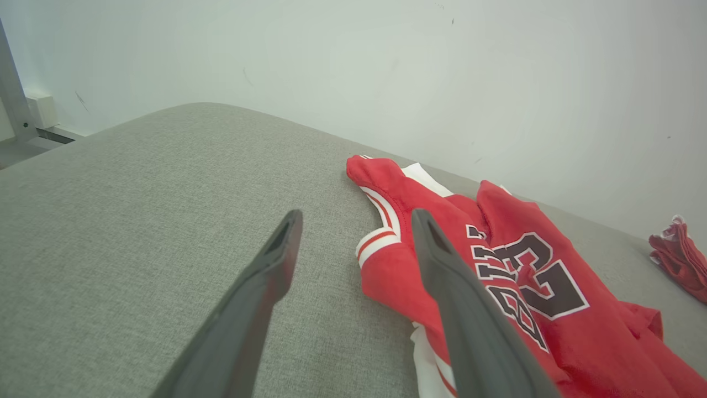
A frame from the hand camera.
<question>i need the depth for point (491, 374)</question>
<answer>Roughly 0.057 m.</answer>
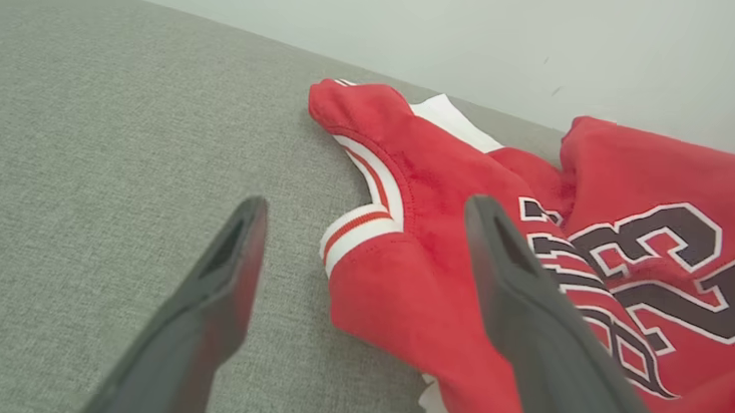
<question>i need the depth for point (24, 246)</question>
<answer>Roughly 0.200 m.</answer>
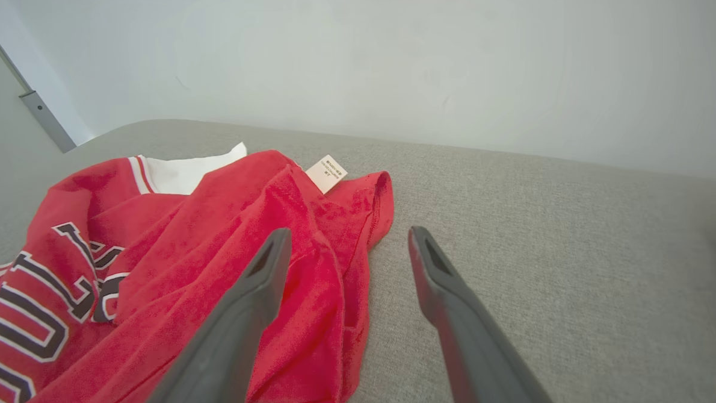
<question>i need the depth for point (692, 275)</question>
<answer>Roughly 0.165 m.</answer>
